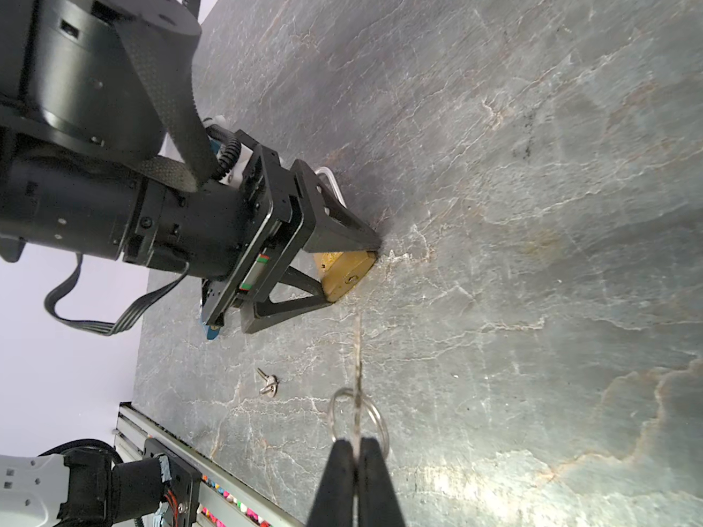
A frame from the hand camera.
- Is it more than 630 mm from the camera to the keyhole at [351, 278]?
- no
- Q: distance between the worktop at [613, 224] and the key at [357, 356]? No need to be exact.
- The distance from the worktop at [613, 224] to the key at [357, 356] is 174 mm.
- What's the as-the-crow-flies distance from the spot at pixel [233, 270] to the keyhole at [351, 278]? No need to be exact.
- The keyhole at [351, 278] lies at a distance from the spot at pixel [233, 270] of about 98 mm.
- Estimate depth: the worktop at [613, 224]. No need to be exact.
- The worktop at [613, 224] sits 169 mm from the camera.
